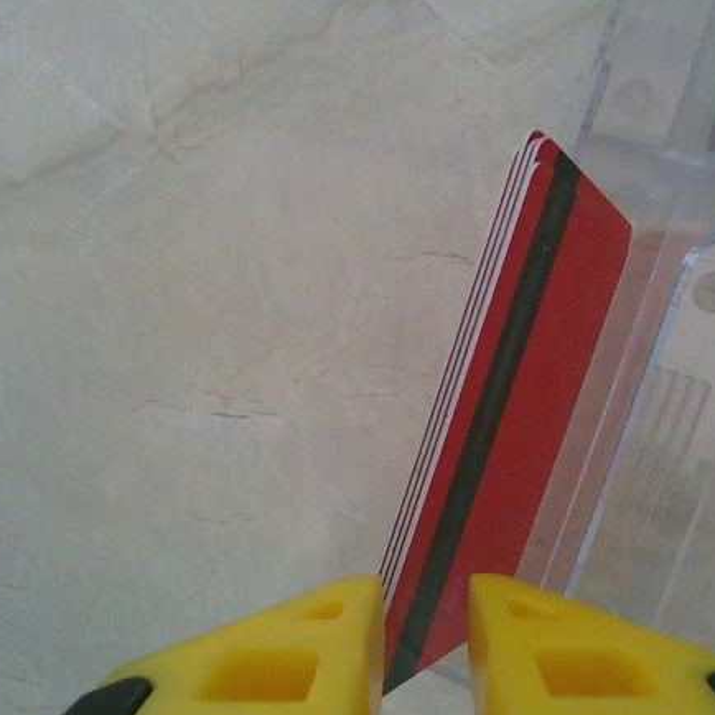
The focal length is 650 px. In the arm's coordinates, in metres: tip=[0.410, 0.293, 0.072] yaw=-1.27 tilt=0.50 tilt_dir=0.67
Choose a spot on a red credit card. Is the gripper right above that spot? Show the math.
Red credit card: pixel (556, 254)
Going straight down, the gripper lands at: (429, 598)
Error right in the image ~ 0.019 m
Error up in the image ~ 0.052 m
Image right, in the arm's axes = (cos(yaw), sin(yaw)) = (cos(-1.27), sin(-1.27)) = (0.296, -0.955)
Image up, in the arm's axes = (-sin(yaw), cos(yaw)) = (0.955, 0.296)
Move = error right * image right + error up * image up = 0.019 * (0.296, -0.955) + 0.052 * (0.955, 0.296) = (0.055, -0.003) m
Goal = tip + move = (0.410, 0.293) + (0.055, -0.003) = (0.465, 0.290) m
Length of the move = sqrt(0.055**2 + (-0.003)**2) = 0.055 m
Lined up (within 0.02 m)? 0.055 >= 0.02, so no
